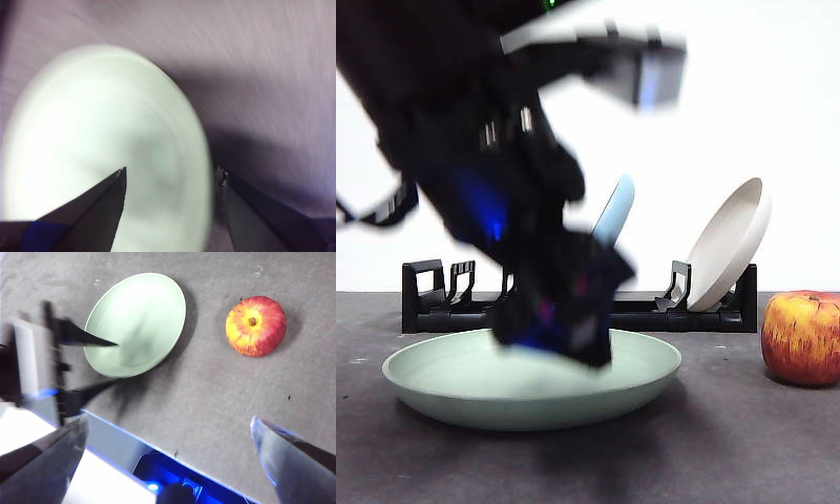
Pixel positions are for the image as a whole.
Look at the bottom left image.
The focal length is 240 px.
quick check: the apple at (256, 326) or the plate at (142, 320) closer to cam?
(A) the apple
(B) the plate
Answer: A
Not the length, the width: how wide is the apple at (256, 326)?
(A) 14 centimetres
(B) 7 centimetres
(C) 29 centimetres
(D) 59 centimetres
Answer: B
